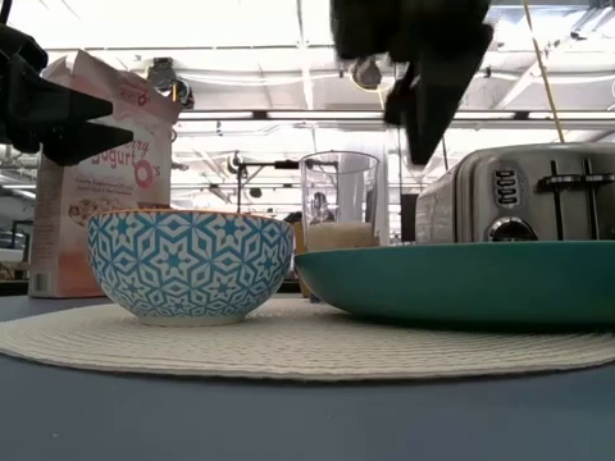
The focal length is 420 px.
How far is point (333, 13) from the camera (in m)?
0.33
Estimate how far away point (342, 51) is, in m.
0.34
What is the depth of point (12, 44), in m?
0.40
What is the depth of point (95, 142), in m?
0.46
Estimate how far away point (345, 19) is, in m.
0.31
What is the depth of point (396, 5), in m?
0.30
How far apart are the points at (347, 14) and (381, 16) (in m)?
0.03
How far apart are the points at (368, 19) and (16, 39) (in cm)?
33.6
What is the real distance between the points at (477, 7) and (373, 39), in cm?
9.1
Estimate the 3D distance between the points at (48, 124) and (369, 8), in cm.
29.3
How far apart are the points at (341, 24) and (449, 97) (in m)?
0.10
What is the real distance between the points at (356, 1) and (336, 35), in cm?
3.4
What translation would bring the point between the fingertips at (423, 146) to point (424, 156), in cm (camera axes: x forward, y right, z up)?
2.0, 0.6, -0.4
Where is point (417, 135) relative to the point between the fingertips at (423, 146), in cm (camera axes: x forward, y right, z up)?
2.7, 0.2, 1.4
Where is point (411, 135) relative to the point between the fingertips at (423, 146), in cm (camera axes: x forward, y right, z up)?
2.7, -0.2, 1.4
